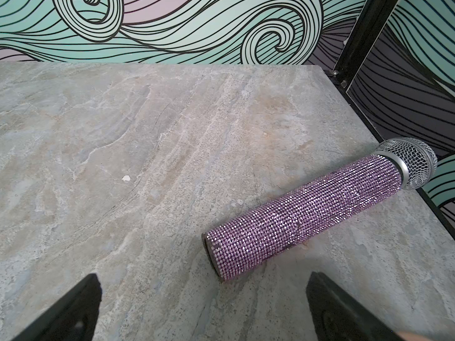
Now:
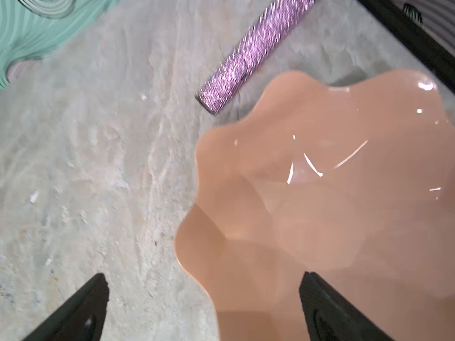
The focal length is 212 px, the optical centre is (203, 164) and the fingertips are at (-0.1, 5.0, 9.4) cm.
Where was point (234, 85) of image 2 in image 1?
[270, 252]
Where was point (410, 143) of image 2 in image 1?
out of view
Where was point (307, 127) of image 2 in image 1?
out of view
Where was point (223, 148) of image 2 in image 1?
out of view
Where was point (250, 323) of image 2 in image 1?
out of view
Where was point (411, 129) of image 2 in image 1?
out of view
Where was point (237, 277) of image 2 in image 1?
out of view
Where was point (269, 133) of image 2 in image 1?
out of view
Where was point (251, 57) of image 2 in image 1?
[307, 225]
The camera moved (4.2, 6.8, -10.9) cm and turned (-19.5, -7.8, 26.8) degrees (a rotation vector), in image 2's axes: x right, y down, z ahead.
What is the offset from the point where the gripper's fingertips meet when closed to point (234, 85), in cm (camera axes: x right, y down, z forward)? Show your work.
Match in image 1: (270, 252)
Lens distortion: small
Without the rotation = (270, 252) rotated by (19.5, 7.8, -26.8) degrees = (315, 135)
Parallax in x = 315 − 234 = 81 px
Pixels from centre = 315 − 203 = 112 px
Depth = (focal length × move right − pixels from centre × move ahead) ÷ parallax = (212 × 4.2 − 112 × (-10.9)) ÷ 81 = (890.4 − (-1220.8)) ÷ 81 = 2111.2 ÷ 81 = 26.1 cm
Right of the camera ≈ 3.8 cm
Down from the camera ≈ -9.1 cm
Offset = (right, down, depth) − fingertips = (3.8, -9.1, 26.1) − (-0.1, 5.0, 9.4) = (3.9, -14.1, 16.7) cm
Between the fingers? no
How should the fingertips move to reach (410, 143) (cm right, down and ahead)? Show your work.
Match in image 1: out of view, so can't triangulate
Depth by eye ≈ 19.3 cm
Right of the camera ≈ 18.9 cm
Down from the camera ≈ -1.7 cm
Offset = (right, down, depth) − fingertips = (18.9, -1.7, 19.3) − (-0.1, 5.0, 9.4) = (19.0, -6.7, 9.9) cm
Between the fingers? no
